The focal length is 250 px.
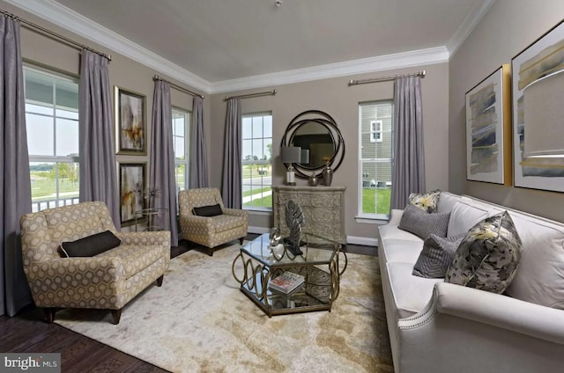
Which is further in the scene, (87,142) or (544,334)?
(87,142)

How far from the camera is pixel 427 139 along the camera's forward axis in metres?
3.54

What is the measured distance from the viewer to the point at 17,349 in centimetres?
167

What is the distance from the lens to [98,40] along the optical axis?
295 cm

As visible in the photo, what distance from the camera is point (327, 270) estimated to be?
9.02ft

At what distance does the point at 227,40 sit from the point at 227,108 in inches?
63.8

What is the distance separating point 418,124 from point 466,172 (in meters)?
0.96

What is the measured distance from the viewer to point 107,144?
9.58 feet

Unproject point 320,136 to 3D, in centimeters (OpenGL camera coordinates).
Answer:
(63, 82, -410)

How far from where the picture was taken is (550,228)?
3.83ft

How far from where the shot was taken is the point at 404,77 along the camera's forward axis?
3523 mm

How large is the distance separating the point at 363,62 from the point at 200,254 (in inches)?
146

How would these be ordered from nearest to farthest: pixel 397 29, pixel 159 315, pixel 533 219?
pixel 533 219
pixel 159 315
pixel 397 29

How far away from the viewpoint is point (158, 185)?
3688 millimetres

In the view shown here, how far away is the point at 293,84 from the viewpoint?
4234 millimetres

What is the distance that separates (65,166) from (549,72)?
4310 mm

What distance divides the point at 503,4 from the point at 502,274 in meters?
2.43

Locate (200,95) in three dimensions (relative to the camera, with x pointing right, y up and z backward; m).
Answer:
(-1.48, 1.66, -4.51)

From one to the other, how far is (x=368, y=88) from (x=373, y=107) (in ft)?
0.99

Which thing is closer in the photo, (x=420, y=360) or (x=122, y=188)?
(x=420, y=360)

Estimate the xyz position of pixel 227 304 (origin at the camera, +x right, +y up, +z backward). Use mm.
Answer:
(-481, -1051, -2197)

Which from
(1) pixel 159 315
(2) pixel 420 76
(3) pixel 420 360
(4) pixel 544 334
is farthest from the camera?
(2) pixel 420 76

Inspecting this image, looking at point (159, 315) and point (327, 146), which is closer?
point (159, 315)
